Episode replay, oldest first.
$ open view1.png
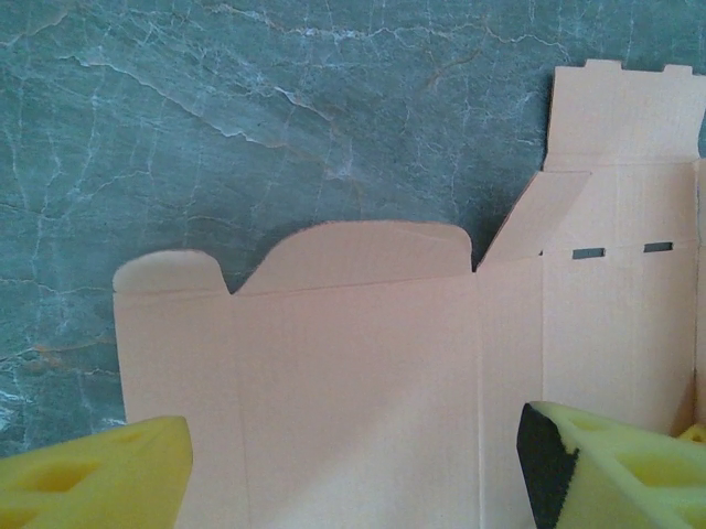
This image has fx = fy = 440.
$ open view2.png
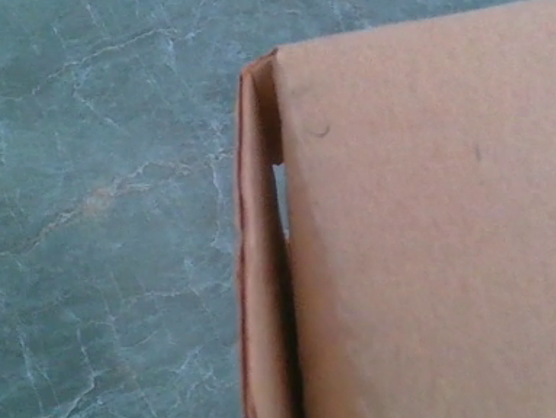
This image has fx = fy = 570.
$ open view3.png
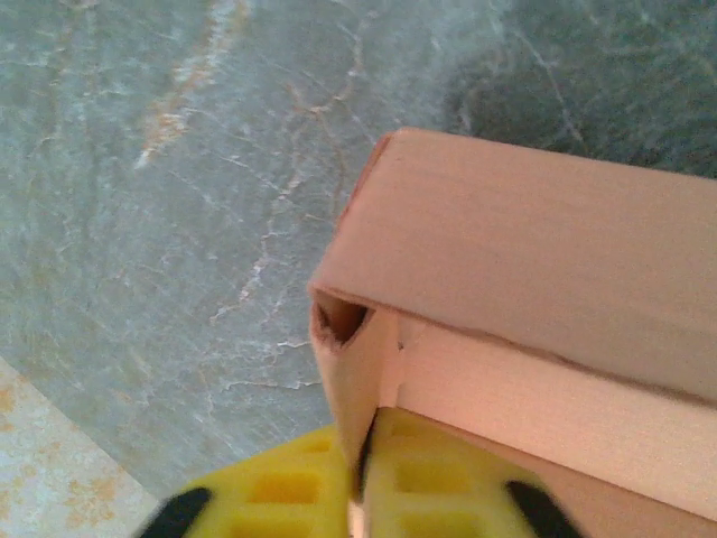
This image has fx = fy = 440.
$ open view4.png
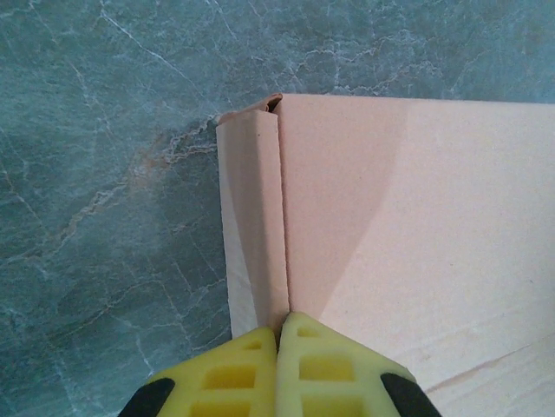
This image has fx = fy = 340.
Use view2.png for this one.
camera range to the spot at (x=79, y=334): 23.7 cm
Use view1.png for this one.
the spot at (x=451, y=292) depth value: 19.3 cm
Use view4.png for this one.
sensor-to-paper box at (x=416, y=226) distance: 10.8 cm
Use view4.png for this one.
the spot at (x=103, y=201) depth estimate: 9.8 cm
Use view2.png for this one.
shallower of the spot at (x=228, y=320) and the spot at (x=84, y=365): the spot at (x=84, y=365)
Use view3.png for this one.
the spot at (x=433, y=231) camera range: 6.2 cm
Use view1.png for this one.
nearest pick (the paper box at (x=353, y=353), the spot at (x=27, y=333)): the spot at (x=27, y=333)
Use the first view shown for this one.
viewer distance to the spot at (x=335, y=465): 18.3 cm
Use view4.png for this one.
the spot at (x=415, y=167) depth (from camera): 10.5 cm
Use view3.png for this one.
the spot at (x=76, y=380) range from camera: 32.4 cm
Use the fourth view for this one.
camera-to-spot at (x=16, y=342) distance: 8.8 cm
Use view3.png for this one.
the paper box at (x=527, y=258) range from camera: 6.0 cm
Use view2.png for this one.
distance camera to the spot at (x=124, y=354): 24.9 cm
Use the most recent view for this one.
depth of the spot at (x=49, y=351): 9.2 cm
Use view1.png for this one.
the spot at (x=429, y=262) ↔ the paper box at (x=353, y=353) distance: 5.1 cm
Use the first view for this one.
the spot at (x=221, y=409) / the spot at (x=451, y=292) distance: 10.7 cm
